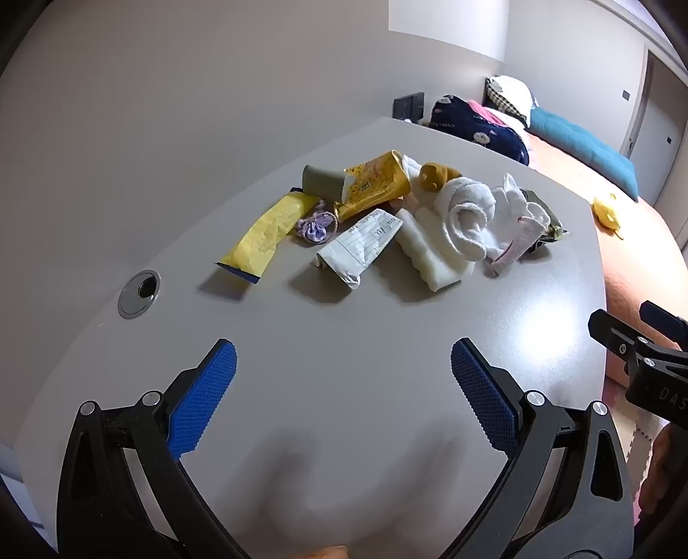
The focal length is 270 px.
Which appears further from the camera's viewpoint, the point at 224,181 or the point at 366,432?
the point at 224,181

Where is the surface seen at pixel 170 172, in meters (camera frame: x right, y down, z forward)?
(-0.201, -0.116, 0.238)

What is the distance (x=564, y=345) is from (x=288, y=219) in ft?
1.018

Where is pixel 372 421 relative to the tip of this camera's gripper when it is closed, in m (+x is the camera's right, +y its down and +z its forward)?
(0.018, 0.067, 0.032)

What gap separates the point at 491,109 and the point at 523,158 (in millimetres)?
1208

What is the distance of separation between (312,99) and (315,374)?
1.285ft

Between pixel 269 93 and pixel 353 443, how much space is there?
15.72 inches

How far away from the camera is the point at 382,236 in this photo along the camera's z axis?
9.11 inches

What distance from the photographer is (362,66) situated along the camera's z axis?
1.290 ft

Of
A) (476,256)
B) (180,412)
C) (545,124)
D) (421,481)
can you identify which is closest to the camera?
(180,412)

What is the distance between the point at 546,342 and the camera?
19.0 cm

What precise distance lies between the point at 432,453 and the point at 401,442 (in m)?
0.024

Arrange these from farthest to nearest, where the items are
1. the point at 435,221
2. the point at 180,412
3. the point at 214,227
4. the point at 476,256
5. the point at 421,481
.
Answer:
the point at 214,227
the point at 435,221
the point at 476,256
the point at 421,481
the point at 180,412

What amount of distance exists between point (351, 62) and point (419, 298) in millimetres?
430

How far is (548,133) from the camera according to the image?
1270mm

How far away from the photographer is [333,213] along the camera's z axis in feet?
0.933

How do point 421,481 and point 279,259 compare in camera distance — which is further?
point 279,259

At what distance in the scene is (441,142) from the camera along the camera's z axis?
1.475 feet

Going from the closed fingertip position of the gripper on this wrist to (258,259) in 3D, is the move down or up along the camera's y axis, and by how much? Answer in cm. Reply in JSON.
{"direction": "up", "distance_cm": 4.9}

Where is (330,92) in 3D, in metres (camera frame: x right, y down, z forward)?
(-0.027, -0.310, 0.376)

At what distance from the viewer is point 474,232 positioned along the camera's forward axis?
0.690 feet

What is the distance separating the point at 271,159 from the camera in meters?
0.359

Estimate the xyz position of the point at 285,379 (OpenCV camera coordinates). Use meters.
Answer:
(-0.045, 0.078, 0.183)

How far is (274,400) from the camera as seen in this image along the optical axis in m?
0.172

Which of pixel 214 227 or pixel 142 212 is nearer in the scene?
pixel 142 212

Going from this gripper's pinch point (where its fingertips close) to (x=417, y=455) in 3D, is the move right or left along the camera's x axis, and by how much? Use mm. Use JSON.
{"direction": "right", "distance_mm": 49}

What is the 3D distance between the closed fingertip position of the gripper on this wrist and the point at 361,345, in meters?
0.074
